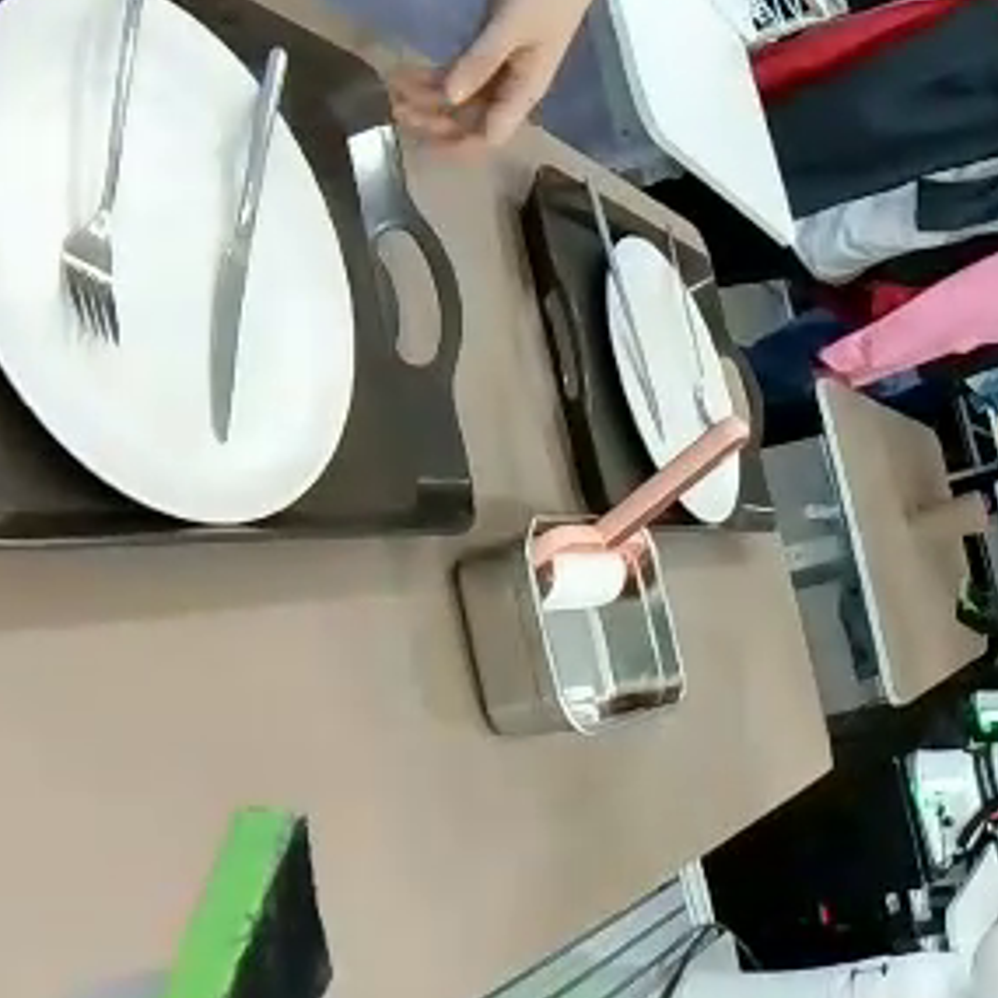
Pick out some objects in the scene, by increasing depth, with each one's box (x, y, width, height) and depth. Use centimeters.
1. silver knife: [210, 49, 74, 396], 56.8 cm
2. black tray: [522, 168, 255, 361], 94.8 cm
3. white plate: [606, 238, 133, 287], 113.8 cm

